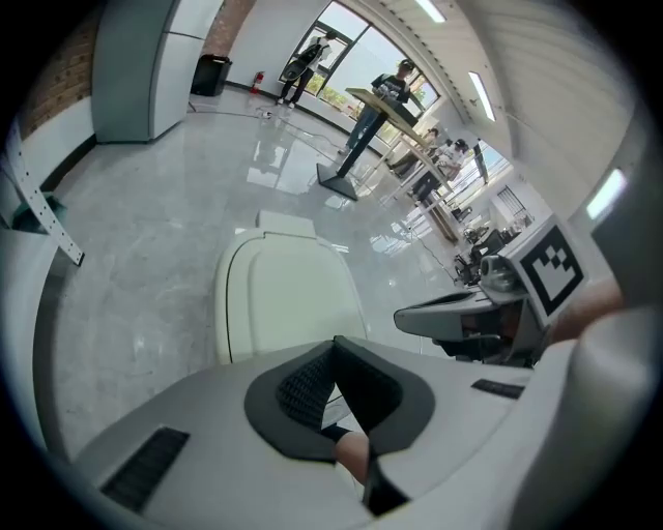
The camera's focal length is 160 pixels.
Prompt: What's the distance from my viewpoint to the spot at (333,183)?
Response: Approximately 1.24 metres.

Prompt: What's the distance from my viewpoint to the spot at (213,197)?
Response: Approximately 0.62 metres.

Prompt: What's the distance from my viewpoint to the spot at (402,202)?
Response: Approximately 2.29 metres.

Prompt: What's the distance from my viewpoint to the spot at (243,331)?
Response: Approximately 0.15 metres.

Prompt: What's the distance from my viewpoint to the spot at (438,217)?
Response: Approximately 3.42 metres.

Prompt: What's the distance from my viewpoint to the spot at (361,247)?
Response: Approximately 1.03 metres.

